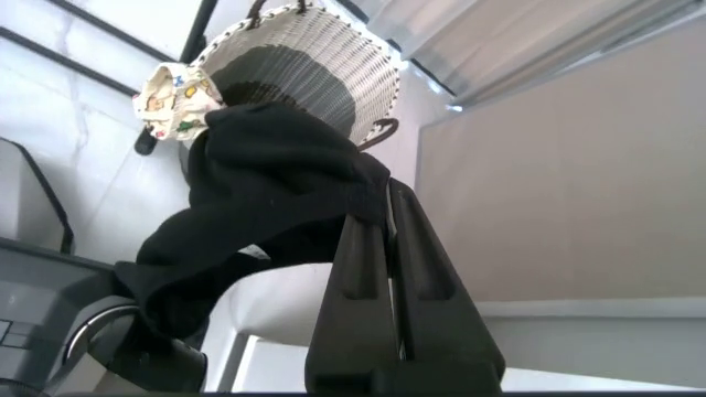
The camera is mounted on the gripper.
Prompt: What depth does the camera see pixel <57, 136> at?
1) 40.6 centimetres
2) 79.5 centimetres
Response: 2) 79.5 centimetres

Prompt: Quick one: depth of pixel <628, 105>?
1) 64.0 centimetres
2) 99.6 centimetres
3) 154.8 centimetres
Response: 2) 99.6 centimetres

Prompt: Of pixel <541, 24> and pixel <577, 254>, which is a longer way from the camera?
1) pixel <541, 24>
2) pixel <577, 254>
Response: 1) pixel <541, 24>

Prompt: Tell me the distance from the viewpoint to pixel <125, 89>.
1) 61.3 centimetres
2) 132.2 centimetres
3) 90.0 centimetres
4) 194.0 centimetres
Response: 3) 90.0 centimetres

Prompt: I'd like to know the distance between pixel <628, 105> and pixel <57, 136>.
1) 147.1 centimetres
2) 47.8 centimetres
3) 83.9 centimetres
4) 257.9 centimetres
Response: 1) 147.1 centimetres

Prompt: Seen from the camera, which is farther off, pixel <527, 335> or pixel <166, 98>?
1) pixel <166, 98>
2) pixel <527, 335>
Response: 2) pixel <527, 335>

